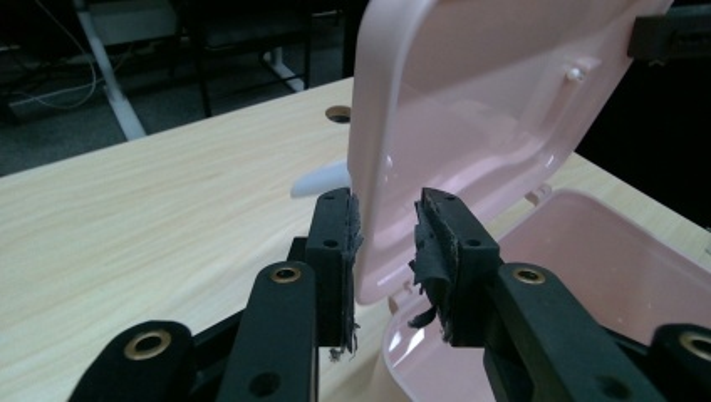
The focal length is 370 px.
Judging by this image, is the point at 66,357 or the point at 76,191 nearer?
the point at 66,357

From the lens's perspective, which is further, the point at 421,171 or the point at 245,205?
the point at 245,205

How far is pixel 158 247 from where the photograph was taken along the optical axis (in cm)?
35.6

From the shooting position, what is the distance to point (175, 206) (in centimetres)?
39.4

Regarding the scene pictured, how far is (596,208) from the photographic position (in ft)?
0.916

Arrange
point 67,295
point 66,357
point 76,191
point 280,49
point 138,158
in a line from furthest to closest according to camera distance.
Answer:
1. point 280,49
2. point 138,158
3. point 76,191
4. point 67,295
5. point 66,357

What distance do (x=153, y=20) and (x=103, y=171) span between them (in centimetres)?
129.8

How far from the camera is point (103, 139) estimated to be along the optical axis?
4.572 feet

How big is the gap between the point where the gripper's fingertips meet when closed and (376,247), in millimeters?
77

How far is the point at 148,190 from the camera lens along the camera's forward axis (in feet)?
1.333

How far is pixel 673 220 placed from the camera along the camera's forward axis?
0.460 meters

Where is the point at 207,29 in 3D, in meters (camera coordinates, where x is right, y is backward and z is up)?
(-0.486, -1.184, 0.563)

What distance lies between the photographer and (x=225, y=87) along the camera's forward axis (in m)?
1.749

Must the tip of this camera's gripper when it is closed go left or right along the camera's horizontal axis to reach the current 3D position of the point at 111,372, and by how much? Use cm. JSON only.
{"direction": "left", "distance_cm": 4.4}

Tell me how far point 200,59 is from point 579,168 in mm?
1142

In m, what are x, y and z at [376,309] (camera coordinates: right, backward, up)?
(0.019, -0.336, -0.100)

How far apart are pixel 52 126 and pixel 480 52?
177.5 cm

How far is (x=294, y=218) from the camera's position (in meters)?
0.401

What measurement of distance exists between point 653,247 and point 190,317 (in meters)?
0.365

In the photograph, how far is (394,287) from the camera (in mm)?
203

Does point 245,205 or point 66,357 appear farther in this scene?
point 245,205

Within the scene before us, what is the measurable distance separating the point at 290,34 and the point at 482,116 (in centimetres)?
124.3

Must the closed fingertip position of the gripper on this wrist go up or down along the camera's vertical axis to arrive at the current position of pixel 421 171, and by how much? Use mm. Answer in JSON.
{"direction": "up", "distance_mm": 24}

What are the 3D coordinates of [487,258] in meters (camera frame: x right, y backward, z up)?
(0.027, -0.075, -0.012)

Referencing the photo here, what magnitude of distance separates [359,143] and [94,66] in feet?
6.823

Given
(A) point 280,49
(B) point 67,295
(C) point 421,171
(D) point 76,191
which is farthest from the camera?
(A) point 280,49

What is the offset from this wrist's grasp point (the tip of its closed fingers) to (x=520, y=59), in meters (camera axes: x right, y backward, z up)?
(0.085, -0.093, 0.089)
